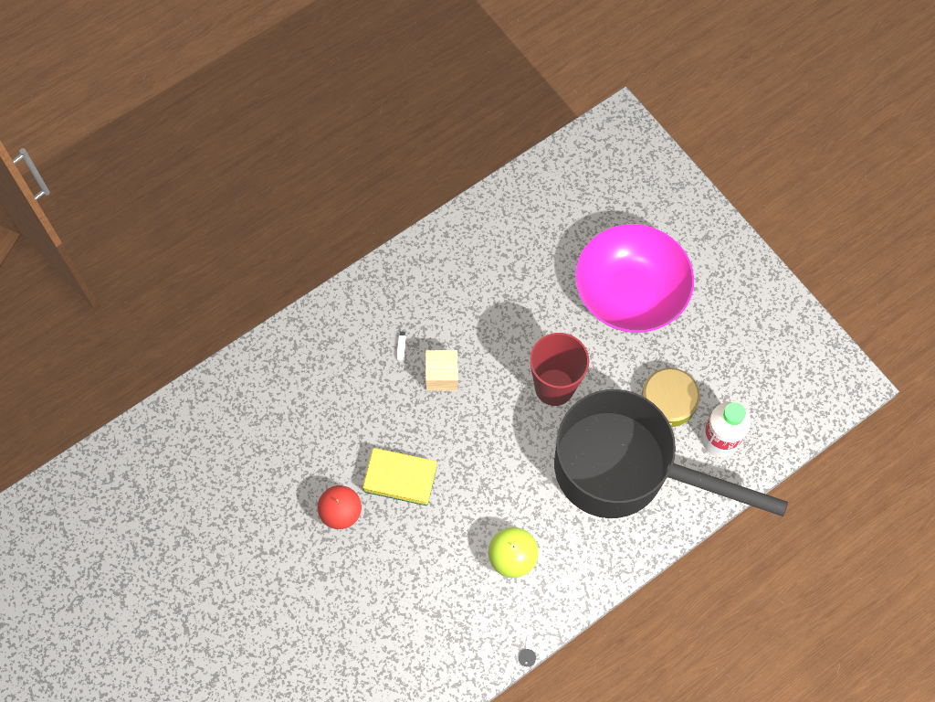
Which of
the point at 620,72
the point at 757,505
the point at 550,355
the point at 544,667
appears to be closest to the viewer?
the point at 757,505

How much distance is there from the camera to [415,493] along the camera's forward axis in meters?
2.04

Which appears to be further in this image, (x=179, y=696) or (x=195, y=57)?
(x=195, y=57)

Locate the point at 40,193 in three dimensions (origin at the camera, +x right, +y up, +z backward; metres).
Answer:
(-0.799, 0.295, -2.617)

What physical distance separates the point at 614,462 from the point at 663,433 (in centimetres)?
8.8

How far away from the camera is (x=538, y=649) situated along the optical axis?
6.501ft

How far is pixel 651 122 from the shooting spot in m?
2.30

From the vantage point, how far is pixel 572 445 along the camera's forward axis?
2.09m

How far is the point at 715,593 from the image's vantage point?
110.88 inches

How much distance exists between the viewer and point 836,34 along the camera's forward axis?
330.4 cm

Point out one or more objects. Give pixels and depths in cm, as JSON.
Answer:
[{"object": "can", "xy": [673, 394], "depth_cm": 208.6}, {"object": "block", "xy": [441, 370], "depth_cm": 208.4}]

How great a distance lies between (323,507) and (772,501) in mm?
631

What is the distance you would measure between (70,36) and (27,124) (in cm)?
25.0

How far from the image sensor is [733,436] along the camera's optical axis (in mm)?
2006

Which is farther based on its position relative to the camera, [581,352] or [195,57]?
[195,57]

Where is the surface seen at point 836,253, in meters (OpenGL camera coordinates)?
(0.818, 0.215, -3.095)

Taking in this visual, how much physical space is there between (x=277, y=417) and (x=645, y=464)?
55.6 cm

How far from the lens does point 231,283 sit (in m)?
3.06
